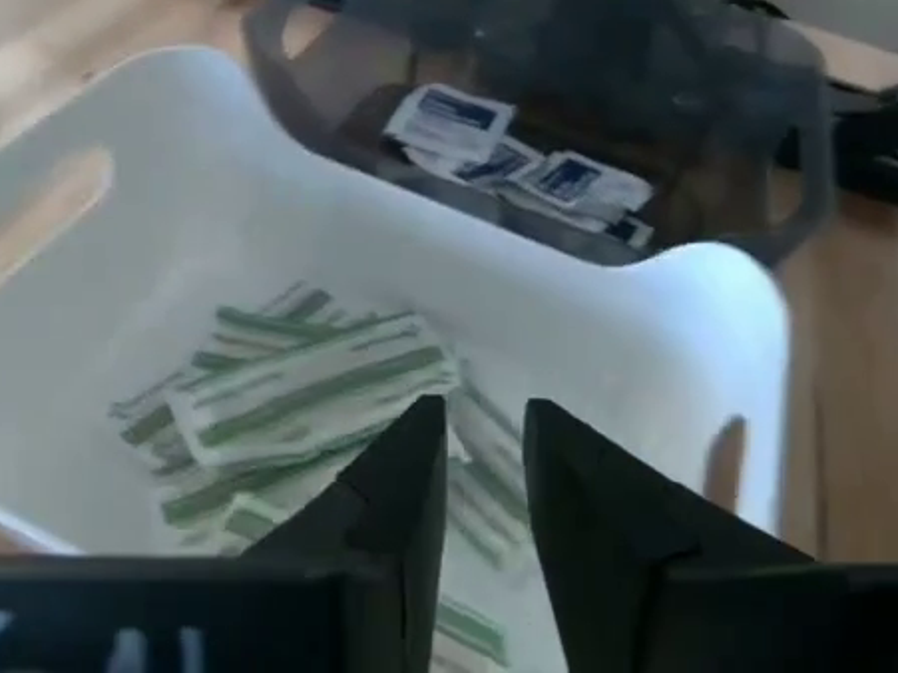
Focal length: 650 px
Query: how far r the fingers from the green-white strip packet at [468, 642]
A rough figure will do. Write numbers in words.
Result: ninety-one millimetres
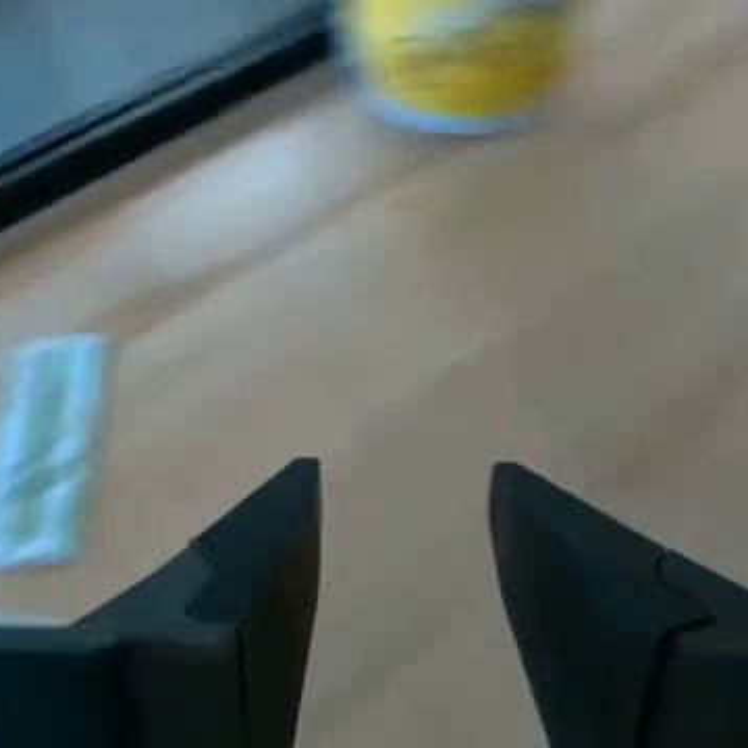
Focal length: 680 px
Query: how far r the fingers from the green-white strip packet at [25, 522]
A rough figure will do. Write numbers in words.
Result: one hundred seventy-seven millimetres
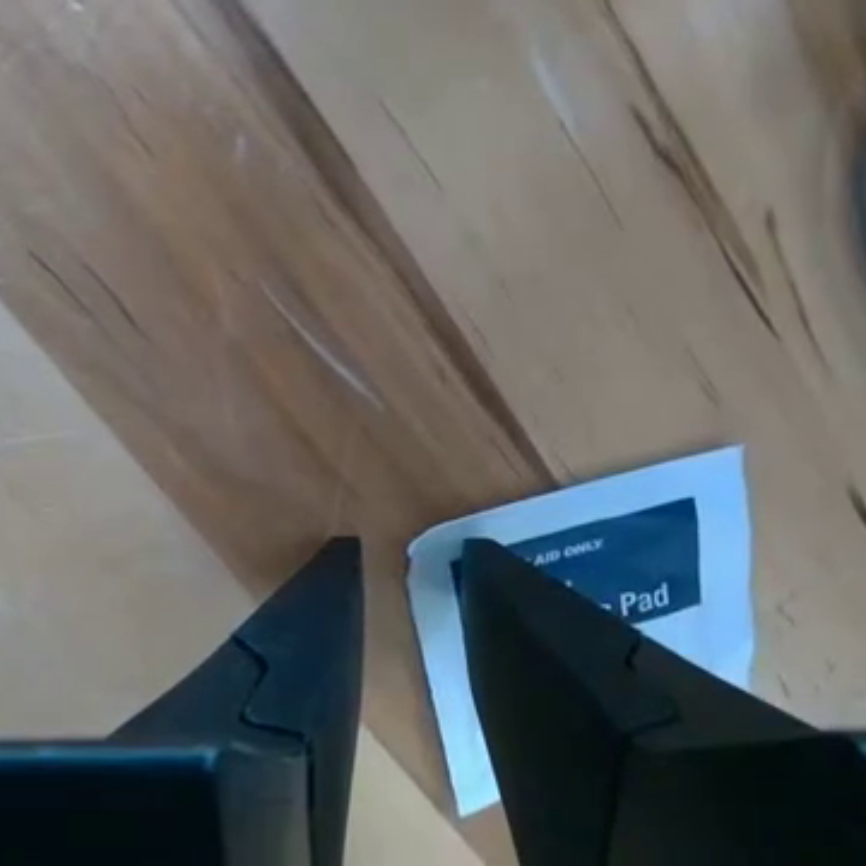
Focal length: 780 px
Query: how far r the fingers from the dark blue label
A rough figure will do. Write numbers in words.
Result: thirty-two millimetres
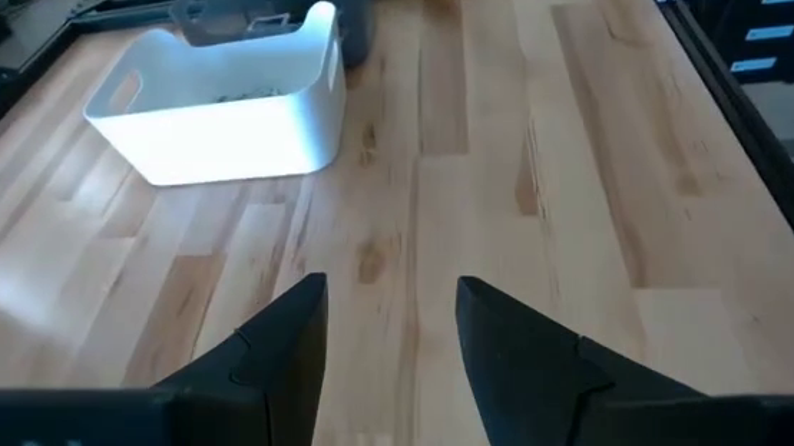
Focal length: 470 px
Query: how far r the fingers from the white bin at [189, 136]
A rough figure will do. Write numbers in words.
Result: three hundred one millimetres
